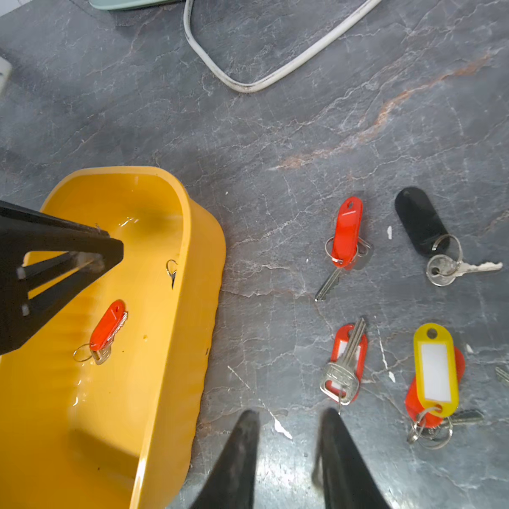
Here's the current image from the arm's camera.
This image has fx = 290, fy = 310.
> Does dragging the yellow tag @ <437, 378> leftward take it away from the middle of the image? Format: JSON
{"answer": "no"}
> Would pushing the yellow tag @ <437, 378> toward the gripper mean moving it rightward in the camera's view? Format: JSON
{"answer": "no"}
